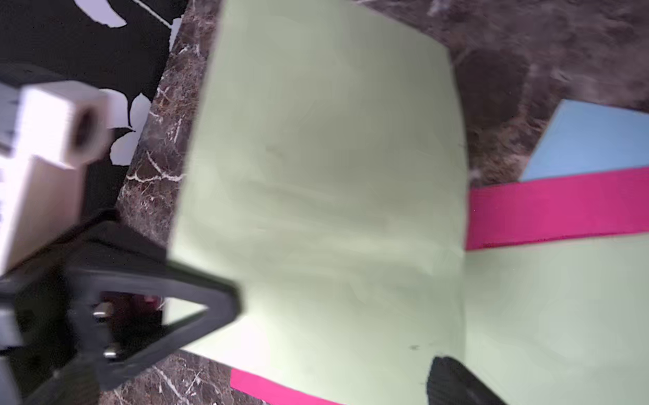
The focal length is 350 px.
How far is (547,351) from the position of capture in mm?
221

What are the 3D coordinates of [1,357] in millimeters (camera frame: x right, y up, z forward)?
(-124, -56, 119)

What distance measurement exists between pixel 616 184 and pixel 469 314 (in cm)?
10.2

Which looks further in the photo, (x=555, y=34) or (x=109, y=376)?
(x=555, y=34)

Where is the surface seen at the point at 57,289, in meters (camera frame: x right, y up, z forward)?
(-0.119, -0.037, 0.141)

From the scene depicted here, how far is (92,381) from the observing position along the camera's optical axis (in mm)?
85

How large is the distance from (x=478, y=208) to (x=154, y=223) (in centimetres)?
42.4

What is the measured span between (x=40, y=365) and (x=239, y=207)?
104 mm

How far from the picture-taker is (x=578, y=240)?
0.736 feet

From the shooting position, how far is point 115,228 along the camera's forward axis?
6.75 inches

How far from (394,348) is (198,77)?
1.549 feet

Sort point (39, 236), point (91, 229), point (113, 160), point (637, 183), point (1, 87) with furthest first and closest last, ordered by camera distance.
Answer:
point (113, 160) > point (637, 183) > point (91, 229) > point (39, 236) > point (1, 87)

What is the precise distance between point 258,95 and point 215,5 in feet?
1.525

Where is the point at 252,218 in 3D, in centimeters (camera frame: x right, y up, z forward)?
(-3.4, -0.7, 16.0)

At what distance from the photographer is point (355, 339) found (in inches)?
6.78

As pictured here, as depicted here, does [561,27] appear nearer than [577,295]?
No

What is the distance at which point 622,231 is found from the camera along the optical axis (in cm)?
21.5

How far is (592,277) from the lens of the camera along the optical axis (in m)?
0.218

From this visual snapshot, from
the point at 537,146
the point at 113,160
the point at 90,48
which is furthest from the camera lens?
the point at 113,160

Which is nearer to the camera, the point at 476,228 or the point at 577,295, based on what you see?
the point at 577,295

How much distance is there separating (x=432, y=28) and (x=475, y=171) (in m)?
0.122

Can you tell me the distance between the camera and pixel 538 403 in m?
0.219

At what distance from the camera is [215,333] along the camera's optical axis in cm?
16.0
